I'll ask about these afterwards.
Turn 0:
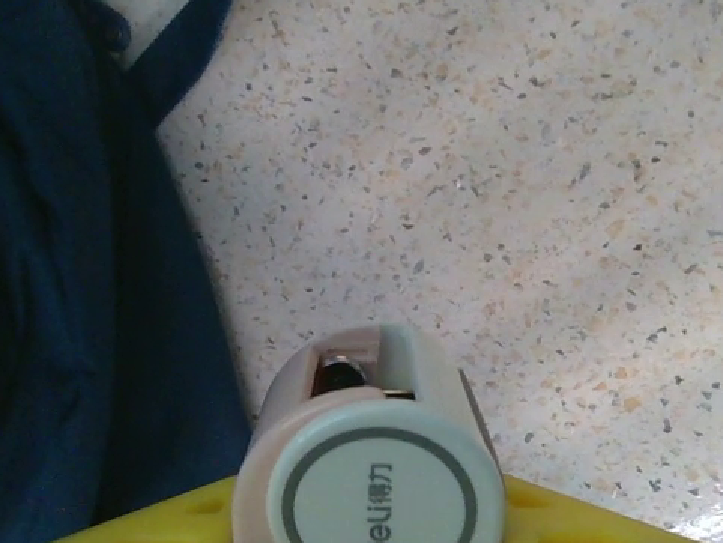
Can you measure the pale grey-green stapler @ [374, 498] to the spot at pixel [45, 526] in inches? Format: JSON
{"result_in": 5.0}
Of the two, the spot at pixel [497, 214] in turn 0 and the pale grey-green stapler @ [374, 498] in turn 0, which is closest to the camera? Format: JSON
{"result": "pale grey-green stapler @ [374, 498] in turn 0"}
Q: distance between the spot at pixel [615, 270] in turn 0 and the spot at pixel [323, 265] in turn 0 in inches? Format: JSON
{"result_in": 3.4}
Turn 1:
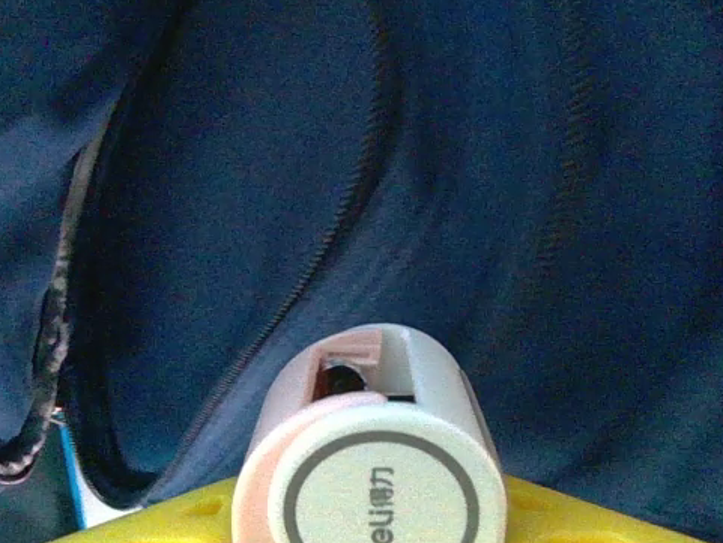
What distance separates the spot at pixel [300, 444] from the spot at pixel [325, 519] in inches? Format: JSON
{"result_in": 0.4}
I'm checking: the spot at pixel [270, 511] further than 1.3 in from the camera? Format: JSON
{"result": true}
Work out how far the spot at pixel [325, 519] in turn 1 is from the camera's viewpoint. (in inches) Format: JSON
{"result_in": 2.5}
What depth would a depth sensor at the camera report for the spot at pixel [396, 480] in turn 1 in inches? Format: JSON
{"result_in": 2.5}
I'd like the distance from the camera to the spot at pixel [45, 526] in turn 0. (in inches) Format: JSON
{"result_in": 5.9}
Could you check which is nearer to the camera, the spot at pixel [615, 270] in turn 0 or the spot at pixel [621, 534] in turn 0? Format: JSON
{"result": "spot at pixel [621, 534] in turn 0"}
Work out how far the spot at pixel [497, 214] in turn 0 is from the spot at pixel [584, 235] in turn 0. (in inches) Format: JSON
{"result_in": 0.9}
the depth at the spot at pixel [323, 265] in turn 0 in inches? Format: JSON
{"result_in": 7.5}
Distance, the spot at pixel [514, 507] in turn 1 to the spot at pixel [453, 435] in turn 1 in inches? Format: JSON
{"result_in": 0.9}
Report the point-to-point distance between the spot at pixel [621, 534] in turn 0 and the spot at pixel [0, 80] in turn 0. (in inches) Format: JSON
{"result_in": 7.8}
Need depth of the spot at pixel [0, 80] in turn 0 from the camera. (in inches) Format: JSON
{"result_in": 6.9}
